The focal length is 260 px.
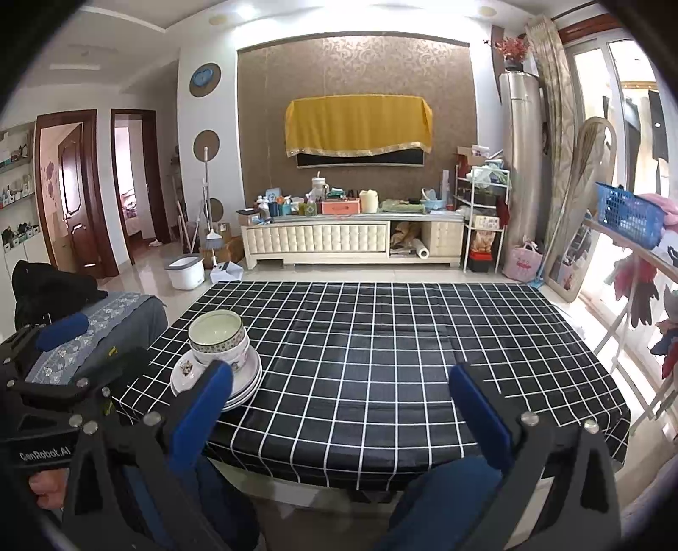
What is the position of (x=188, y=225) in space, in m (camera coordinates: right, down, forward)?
(-1.464, -0.602, 2.149)

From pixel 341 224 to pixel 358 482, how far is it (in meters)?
1.753

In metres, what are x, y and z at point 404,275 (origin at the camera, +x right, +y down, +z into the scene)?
(0.474, -0.094, 1.892)

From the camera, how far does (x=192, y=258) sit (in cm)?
188.1

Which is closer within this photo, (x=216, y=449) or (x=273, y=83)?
(x=216, y=449)

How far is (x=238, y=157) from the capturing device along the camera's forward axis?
202.1 cm

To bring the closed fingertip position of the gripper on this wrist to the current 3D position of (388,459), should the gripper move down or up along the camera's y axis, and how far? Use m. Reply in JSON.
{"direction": "down", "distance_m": 0.214}

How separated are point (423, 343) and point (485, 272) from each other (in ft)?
5.527

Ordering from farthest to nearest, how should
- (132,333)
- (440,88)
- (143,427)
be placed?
(440,88), (132,333), (143,427)

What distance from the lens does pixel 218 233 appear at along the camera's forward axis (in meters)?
2.015

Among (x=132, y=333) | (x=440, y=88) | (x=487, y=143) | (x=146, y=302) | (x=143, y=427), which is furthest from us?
(x=487, y=143)

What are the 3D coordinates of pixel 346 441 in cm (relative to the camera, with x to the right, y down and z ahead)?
(1.0, 23.6, 34.9)

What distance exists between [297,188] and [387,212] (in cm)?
83.5

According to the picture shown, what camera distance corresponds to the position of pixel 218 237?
190.5 cm

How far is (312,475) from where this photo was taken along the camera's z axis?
0.331 m

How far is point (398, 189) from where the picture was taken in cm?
205.6

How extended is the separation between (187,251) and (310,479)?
2.508 meters

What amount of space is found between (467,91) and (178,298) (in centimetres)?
295.1

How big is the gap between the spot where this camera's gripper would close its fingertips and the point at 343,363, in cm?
40.1

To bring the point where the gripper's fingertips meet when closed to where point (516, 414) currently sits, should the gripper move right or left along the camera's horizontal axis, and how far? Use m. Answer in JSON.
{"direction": "right", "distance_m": 0.064}

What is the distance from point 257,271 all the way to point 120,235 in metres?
2.079

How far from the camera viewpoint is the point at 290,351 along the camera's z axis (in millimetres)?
550

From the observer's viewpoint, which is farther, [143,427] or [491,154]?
[491,154]

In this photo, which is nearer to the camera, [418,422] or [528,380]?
[418,422]

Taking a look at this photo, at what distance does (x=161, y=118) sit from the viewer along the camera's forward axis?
7.959 ft

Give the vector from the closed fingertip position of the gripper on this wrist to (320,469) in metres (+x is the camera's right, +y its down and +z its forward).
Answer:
(-0.031, 0.235, 0.190)

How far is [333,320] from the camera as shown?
25.70 inches
